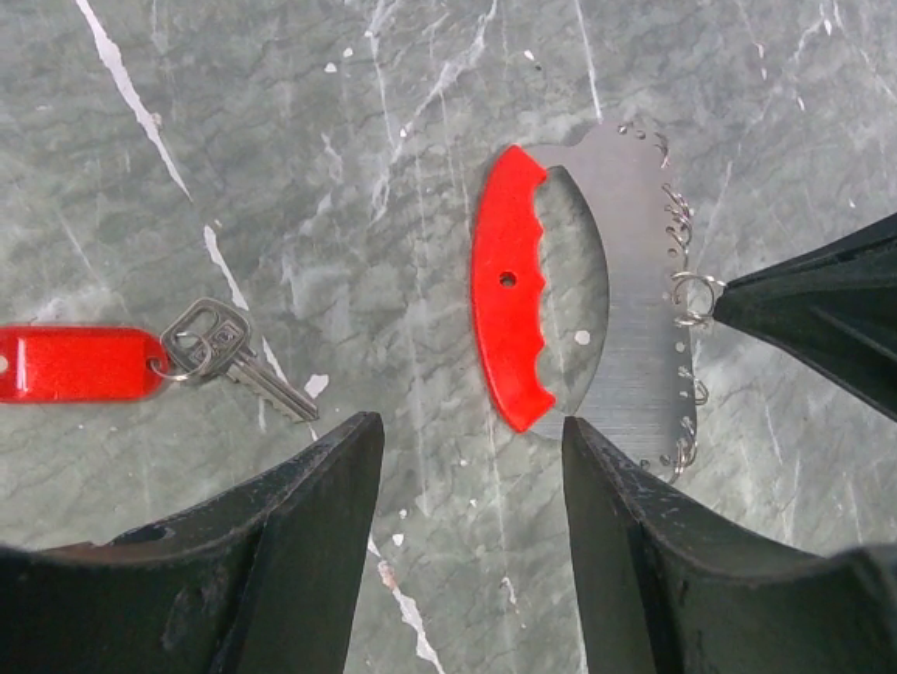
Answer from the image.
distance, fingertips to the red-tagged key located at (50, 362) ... 13.1 cm
